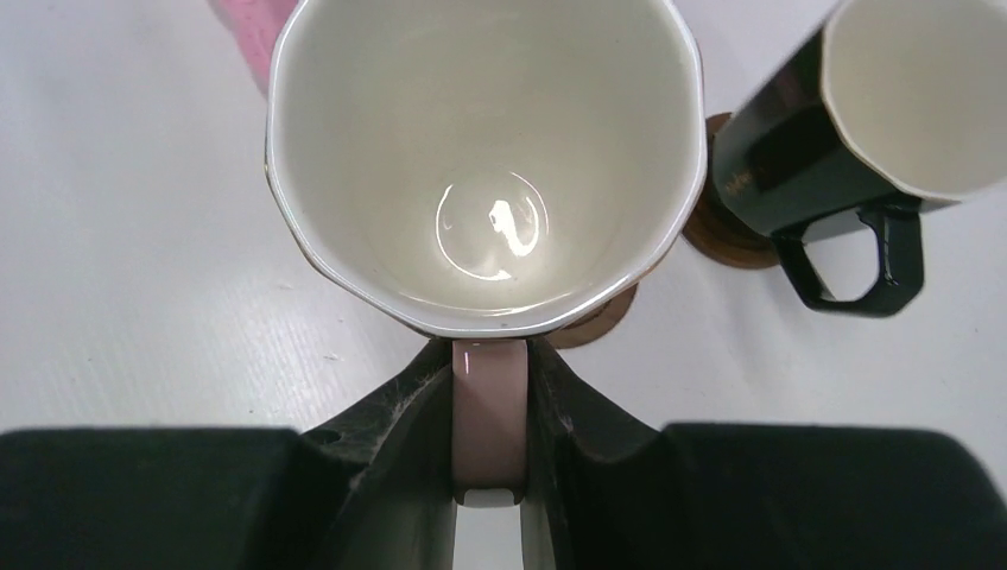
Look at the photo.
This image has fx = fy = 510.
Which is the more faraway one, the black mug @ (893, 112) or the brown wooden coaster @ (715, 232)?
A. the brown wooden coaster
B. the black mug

A

